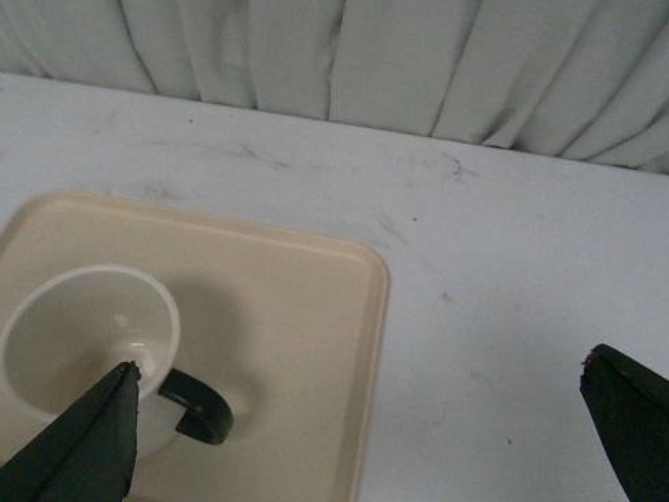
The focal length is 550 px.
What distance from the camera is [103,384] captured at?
92mm

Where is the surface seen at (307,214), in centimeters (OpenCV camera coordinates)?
(-2.3, -3.0, 45.4)

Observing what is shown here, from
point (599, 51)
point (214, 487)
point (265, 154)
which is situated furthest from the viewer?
point (265, 154)

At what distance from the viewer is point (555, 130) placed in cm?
48.3

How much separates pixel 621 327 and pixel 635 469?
1.185 feet

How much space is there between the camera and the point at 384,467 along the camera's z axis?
0.34 metres

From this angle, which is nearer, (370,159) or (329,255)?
(329,255)

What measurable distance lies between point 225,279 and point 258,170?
0.12 meters

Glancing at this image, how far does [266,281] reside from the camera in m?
0.41

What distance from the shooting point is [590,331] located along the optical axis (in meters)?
0.41

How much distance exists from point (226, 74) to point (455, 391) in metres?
0.33

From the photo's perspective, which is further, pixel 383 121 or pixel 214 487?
pixel 383 121

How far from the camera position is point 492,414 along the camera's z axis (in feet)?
1.19

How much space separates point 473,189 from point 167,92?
30.7cm

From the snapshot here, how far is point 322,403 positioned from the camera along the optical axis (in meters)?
0.35

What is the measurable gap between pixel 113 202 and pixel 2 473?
398 mm

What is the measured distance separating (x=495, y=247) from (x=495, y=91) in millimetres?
126

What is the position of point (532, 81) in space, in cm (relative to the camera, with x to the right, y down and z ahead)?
(15.2, -13.1, 42.9)

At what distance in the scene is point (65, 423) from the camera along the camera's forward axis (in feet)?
0.27

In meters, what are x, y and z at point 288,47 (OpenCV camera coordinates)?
(-0.038, -0.167, 0.443)

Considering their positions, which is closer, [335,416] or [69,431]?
[69,431]

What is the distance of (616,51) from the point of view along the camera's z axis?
0.41 m

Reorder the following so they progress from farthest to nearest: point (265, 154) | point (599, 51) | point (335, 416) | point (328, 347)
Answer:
point (265, 154) → point (599, 51) → point (328, 347) → point (335, 416)
